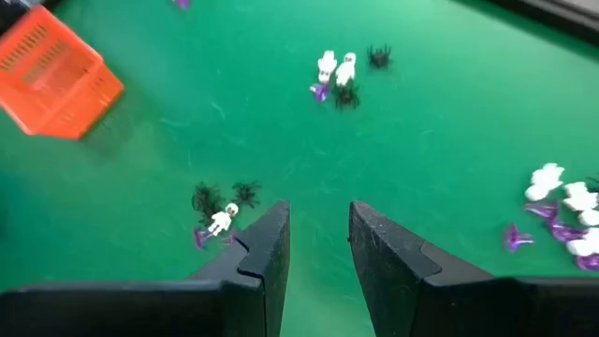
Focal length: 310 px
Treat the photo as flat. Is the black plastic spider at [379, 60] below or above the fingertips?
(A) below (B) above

(B) above

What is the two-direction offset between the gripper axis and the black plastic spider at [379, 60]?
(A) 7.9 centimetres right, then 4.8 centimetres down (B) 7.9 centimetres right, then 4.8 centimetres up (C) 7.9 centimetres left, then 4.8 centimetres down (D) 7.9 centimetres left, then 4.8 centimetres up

(B) 7.9 centimetres right, then 4.8 centimetres up

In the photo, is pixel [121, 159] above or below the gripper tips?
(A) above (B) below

(A) above

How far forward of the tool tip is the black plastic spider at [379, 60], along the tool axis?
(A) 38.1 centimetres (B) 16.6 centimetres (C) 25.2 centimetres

(C) 25.2 centimetres

